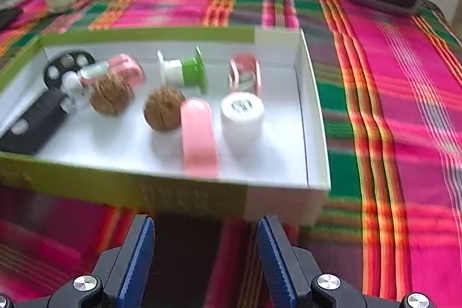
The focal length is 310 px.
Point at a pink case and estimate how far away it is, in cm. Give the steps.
Pixel: (199, 136)
Edges: (181, 140), (214, 136)
Size in the image = sqrt((214 - 181)^2 + (140 - 136)^2) = 33 px
Physical size ≈ 1.8 cm
Distance = focal length * physical size / size in the image = 310 * 1.8 / 33 = 16.9 cm
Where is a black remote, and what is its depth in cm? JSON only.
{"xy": [34, 123], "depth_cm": 18.5}
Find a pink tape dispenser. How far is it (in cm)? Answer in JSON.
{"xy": [244, 75], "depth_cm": 21.4}
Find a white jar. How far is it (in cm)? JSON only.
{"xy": [242, 116], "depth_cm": 18.3}
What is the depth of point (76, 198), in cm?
17.0
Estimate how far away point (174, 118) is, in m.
0.19
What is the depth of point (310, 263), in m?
0.09
